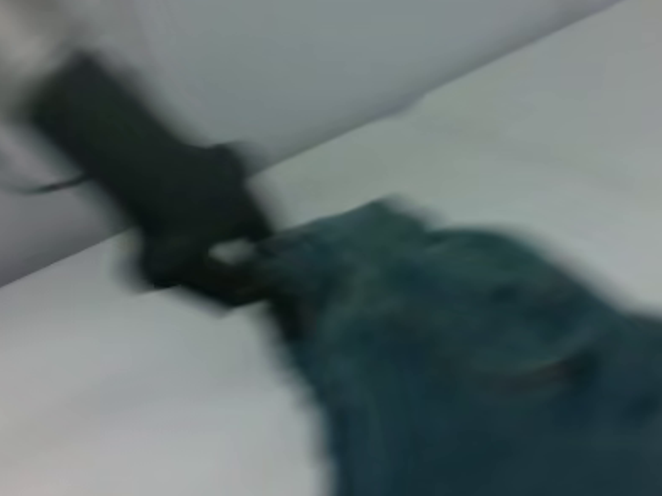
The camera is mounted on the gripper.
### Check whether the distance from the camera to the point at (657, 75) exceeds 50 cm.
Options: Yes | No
Yes

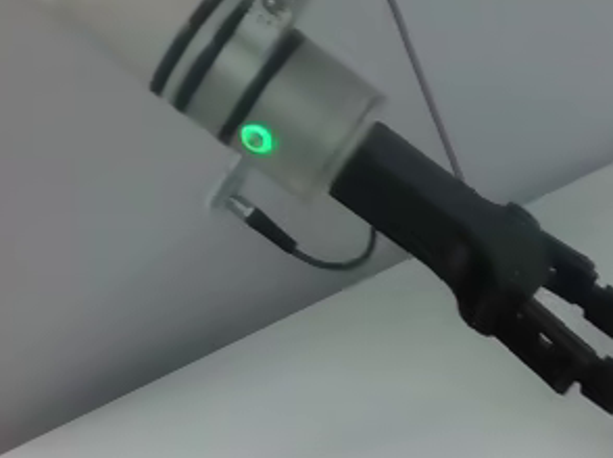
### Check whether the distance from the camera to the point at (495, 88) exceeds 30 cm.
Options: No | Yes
Yes

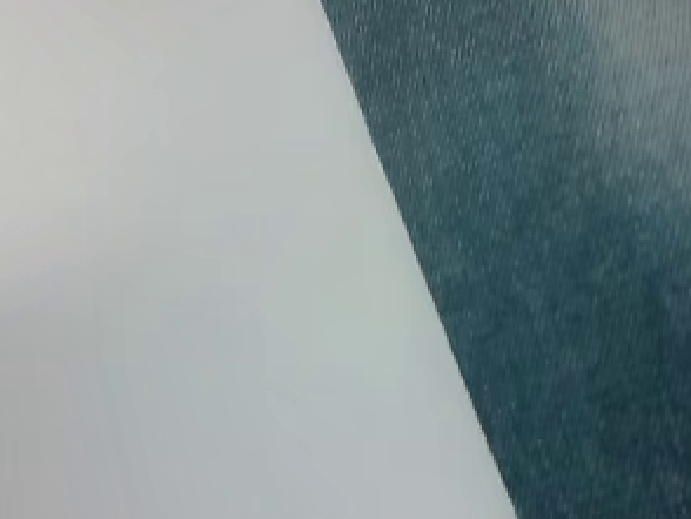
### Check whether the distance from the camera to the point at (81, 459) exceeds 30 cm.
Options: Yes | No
No

